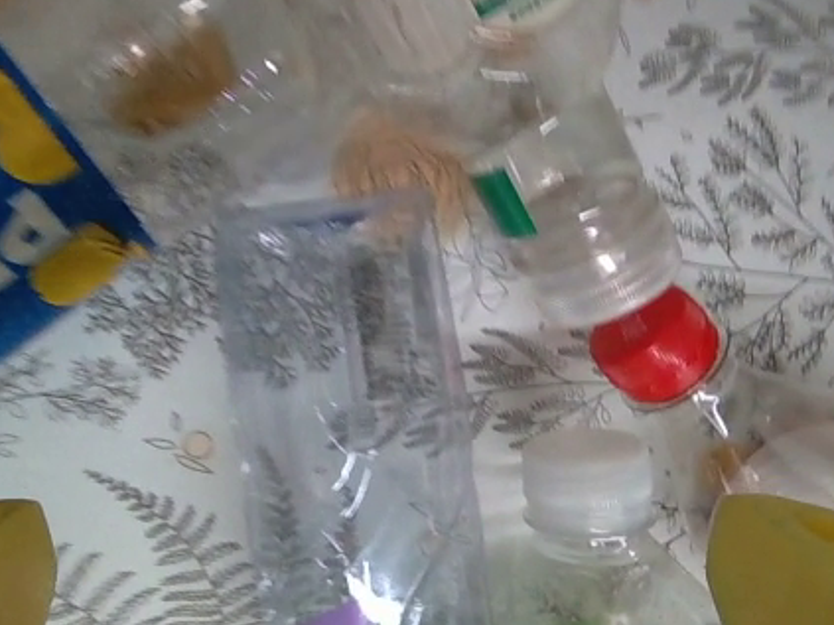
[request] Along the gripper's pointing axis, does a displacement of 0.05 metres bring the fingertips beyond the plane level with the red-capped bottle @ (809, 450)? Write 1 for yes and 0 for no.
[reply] 0
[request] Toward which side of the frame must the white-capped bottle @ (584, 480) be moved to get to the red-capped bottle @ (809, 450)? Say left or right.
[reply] Right
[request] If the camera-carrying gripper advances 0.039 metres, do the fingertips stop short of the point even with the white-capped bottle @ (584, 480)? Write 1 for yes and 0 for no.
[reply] 1
